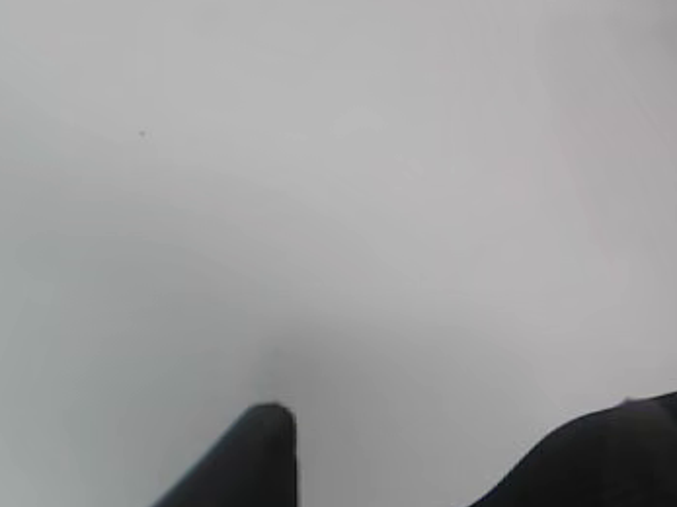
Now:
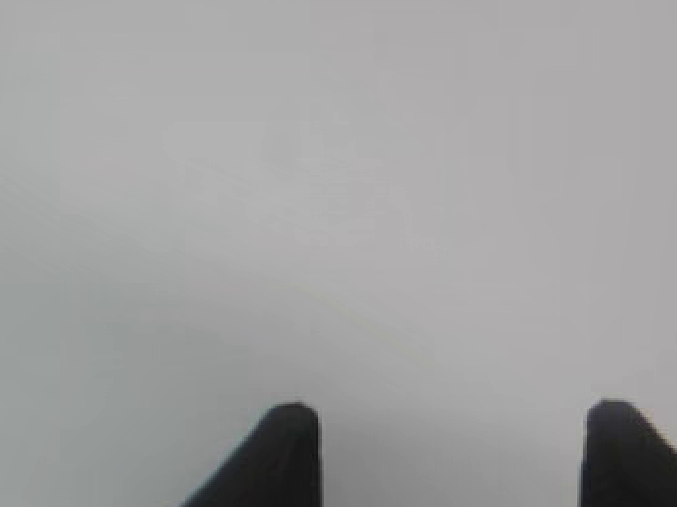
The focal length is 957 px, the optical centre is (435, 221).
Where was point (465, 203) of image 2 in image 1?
[401, 70]
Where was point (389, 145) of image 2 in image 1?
[319, 6]
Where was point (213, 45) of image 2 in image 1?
out of view
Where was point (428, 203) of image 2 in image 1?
[362, 70]
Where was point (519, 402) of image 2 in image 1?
[460, 276]
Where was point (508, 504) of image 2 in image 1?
[448, 378]
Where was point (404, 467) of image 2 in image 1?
[342, 343]
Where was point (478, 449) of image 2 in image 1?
[418, 324]
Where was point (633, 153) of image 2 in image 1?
[578, 16]
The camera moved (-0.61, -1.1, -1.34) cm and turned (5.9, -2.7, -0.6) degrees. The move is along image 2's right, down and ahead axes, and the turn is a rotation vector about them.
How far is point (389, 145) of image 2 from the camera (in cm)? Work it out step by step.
Same point in image 1: (319, 6)
Lens distortion: small
Corrected for the turn = (319, 6) rotated by (-5.9, 2.7, 0.6) degrees = (368, 107)
Shift in y = 107 - 145 = -38 px
Pixels from centre = 107 - 221 = -114 px
Depth = (focal length * move down - pixels from centre * move ahead) / shift = (957 * (-1.1) - (-114) * (-1.34)) / (-38) = (-1052.7 - 152.76) / (-38) = -1205.46 / (-38) = 31.7 cm
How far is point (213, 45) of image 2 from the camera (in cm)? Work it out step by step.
Same point in image 1: out of view, so can't triangulate
Depth by eye: about 31.0 cm
